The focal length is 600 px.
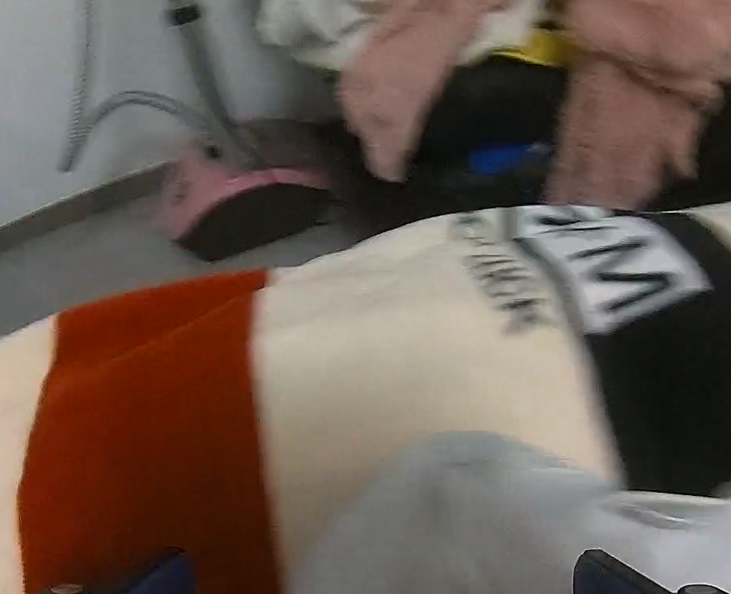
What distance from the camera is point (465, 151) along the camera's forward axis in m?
0.66

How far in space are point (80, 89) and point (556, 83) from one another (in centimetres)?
83.5

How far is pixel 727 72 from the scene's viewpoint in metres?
0.50

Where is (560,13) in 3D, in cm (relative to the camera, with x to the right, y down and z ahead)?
(21.4, -33.3, 59.9)

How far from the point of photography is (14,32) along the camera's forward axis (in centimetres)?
89.5

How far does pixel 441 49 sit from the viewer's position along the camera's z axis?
64.0 centimetres

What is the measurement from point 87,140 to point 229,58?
325 mm

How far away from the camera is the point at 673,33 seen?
51.6 cm

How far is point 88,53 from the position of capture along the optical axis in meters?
0.94

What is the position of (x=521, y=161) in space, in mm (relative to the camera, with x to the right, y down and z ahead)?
(173, -158, 647)

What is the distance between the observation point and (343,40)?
722 mm

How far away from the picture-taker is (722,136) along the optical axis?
0.53 meters

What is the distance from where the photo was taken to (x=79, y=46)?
37.00 inches

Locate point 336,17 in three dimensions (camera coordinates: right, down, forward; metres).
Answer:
(-0.041, -0.377, 0.730)

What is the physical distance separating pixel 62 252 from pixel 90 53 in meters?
0.42

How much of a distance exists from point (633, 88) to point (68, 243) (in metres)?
1.07

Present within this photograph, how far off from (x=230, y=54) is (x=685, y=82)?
73.1 cm
